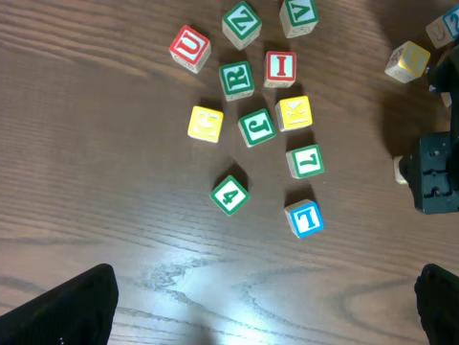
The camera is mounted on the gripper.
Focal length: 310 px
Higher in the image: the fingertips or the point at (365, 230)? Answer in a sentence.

In the image, the point at (365, 230) appears higher than the fingertips.

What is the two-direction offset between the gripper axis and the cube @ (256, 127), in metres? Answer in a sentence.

The sideways and vertical offset from the gripper's axis to the cube @ (256, 127) is 0.007 meters to the left and 0.026 meters down.

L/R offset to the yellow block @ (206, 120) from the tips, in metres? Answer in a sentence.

The TCP must translate sideways to align with the yellow block @ (206, 120), by 0.058 meters to the left.

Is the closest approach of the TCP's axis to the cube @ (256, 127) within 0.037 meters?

Yes

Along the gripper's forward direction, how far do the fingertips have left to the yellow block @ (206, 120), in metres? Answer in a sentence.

Looking down the gripper's axis, the fingertips are behind the yellow block @ (206, 120) by 0.229 meters.

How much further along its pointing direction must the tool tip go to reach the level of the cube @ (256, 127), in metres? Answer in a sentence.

For the fingertips to be even with the cube @ (256, 127), the arm must advance 0.232 meters.

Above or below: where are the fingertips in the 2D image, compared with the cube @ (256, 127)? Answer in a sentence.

In the 2D image, the fingertips are below the cube @ (256, 127).

